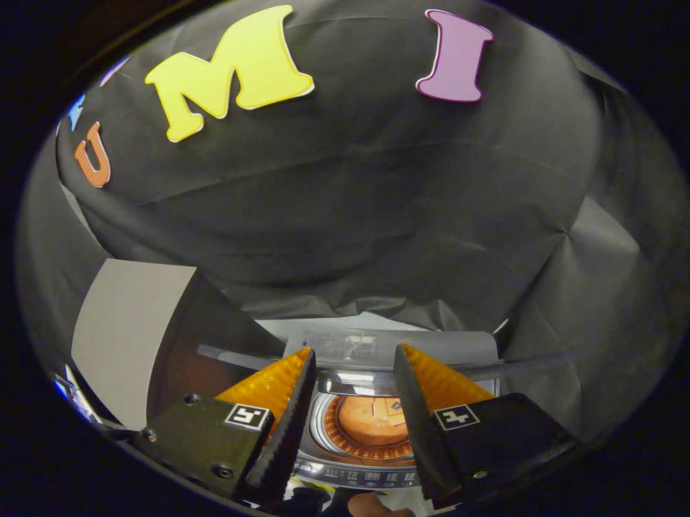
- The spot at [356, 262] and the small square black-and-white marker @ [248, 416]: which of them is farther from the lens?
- the spot at [356, 262]
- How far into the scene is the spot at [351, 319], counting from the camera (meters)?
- 1.192 meters
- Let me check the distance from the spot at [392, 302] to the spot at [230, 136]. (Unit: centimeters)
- 102.8 centimeters
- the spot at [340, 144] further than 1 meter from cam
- no
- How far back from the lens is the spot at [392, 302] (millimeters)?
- 1105 millimeters
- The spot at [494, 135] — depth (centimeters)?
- 34.3 centimeters
